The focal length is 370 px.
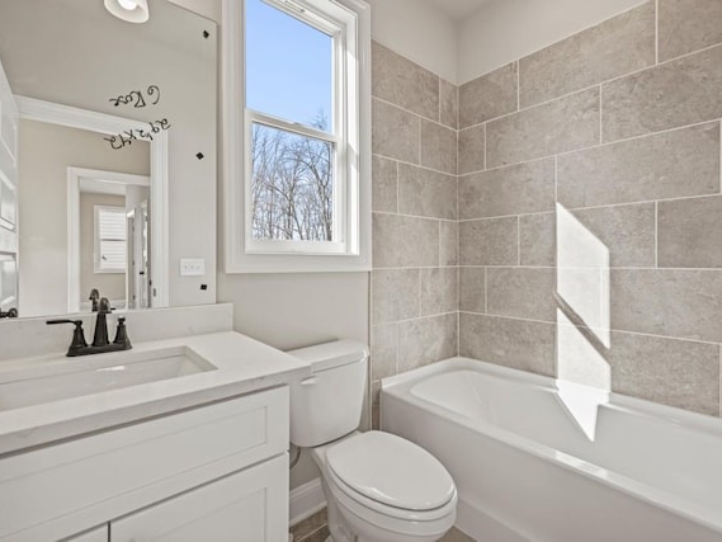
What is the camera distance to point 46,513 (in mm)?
632

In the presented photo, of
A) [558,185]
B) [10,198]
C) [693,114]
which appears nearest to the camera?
[10,198]

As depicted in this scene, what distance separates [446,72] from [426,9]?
37cm

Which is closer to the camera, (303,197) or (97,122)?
(97,122)

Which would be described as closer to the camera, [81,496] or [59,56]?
[81,496]

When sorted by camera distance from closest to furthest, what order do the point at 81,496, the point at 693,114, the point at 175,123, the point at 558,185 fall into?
the point at 81,496, the point at 175,123, the point at 693,114, the point at 558,185

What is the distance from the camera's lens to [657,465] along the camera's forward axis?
1599mm

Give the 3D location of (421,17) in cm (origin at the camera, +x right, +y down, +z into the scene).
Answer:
(36, -152, 223)

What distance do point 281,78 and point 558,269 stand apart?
1.73m

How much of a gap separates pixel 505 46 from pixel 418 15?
0.55m

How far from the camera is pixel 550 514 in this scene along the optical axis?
1.33m

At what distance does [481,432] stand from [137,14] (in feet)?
6.62

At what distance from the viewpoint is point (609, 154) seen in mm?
1829

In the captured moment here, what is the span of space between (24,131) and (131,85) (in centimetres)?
36

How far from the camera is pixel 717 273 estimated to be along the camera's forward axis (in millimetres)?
1565

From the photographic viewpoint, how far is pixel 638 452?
1.66 m

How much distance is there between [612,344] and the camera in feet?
6.08

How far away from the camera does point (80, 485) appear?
66 centimetres

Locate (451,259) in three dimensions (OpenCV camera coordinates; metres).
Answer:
(0.58, -0.07, 2.43)

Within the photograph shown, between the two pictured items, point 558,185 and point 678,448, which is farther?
point 558,185

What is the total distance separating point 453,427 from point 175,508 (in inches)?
45.6

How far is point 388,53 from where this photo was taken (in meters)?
2.06

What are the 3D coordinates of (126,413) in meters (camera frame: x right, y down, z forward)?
(-0.46, 0.28, 0.70)
